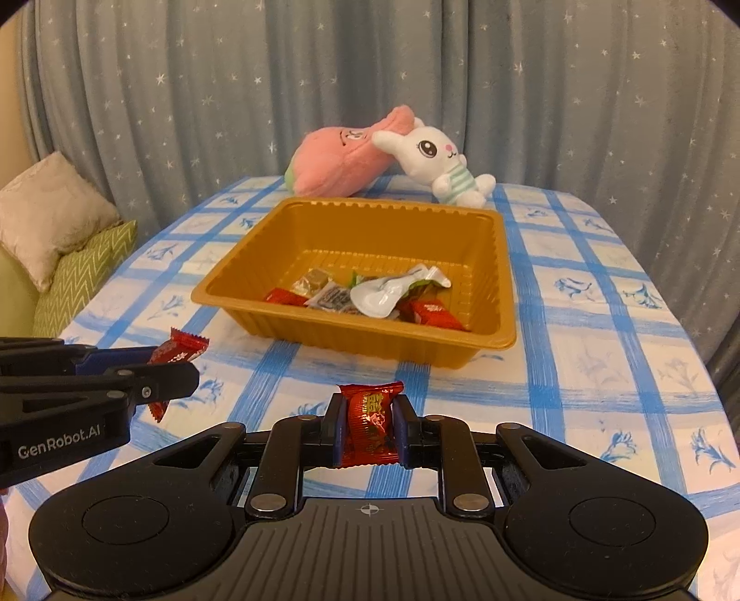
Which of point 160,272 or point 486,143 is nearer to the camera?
point 160,272

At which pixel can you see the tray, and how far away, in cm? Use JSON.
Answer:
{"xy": [241, 268], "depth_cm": 33.4}

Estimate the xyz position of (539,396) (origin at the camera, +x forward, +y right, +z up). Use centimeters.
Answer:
(25.7, 14.1, -6.3)

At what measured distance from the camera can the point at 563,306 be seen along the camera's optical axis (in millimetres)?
340

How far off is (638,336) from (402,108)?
0.447 metres

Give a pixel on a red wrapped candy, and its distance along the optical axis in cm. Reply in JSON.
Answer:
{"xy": [372, 423], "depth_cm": 12.4}

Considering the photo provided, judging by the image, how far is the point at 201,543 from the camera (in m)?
0.042

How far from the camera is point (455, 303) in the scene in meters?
0.348

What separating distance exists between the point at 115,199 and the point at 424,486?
1.259 meters

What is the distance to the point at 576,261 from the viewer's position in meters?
0.409

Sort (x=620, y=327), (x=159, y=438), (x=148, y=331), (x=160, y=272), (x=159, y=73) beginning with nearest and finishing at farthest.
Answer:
(x=159, y=438)
(x=620, y=327)
(x=148, y=331)
(x=160, y=272)
(x=159, y=73)

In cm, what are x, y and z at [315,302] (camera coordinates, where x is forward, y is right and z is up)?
(33.3, -5.2, 1.7)

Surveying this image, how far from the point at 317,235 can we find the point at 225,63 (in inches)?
23.93

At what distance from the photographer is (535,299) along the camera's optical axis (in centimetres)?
35.0

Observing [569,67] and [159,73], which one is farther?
[159,73]

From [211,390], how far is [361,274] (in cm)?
21.0

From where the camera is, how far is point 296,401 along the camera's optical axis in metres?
0.269

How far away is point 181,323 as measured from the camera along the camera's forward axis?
0.350 m

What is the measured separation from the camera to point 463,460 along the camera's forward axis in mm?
72
